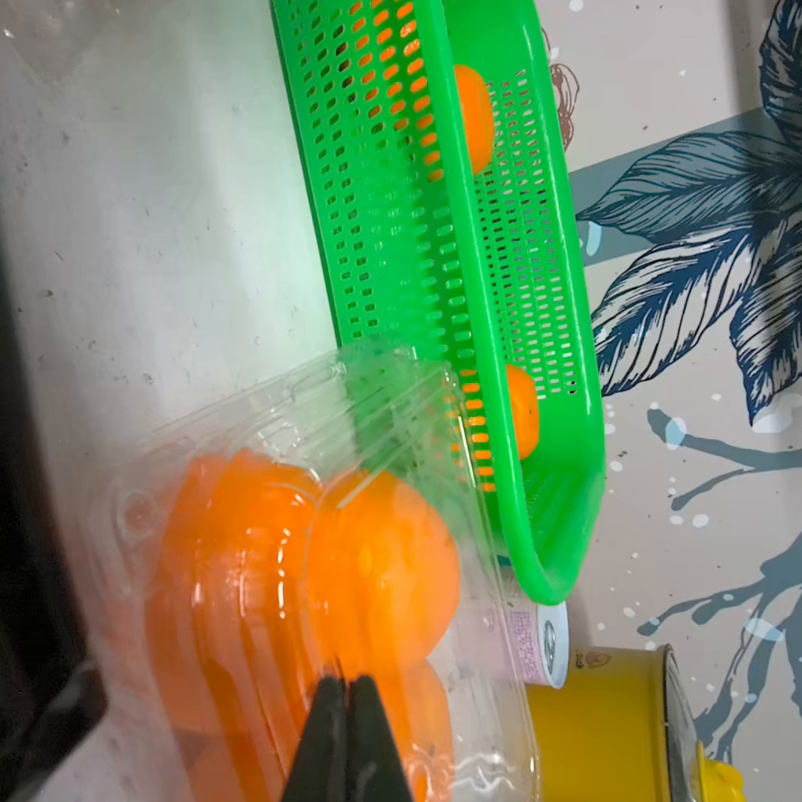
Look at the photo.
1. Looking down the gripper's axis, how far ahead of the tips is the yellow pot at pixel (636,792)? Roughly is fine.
14 centimetres from the fingertips.
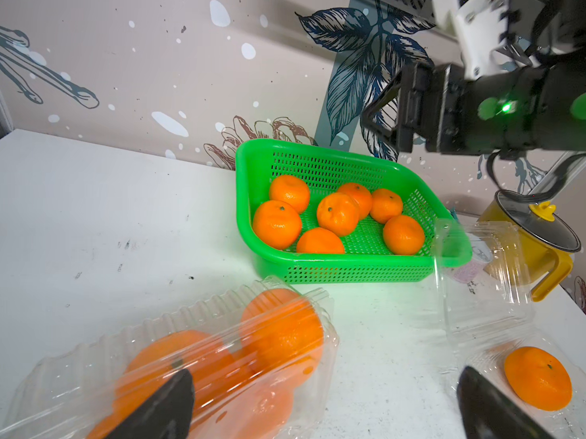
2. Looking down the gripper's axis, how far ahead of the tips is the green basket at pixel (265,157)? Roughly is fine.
42 centimetres from the fingertips.
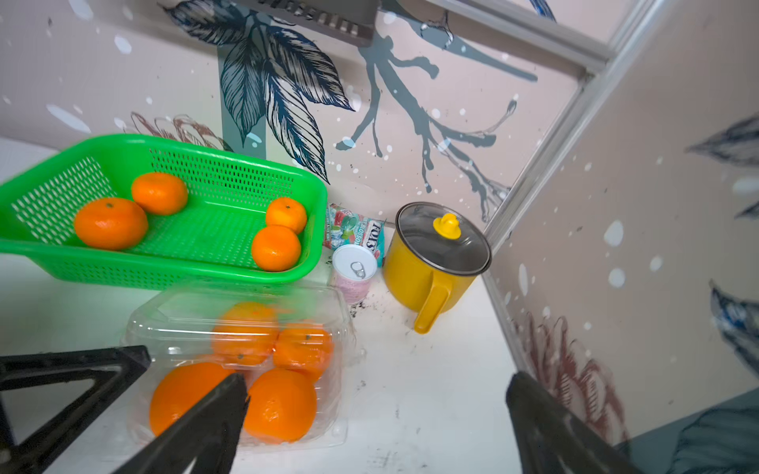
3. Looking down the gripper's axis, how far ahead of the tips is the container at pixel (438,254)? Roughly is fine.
29 centimetres from the fingertips.
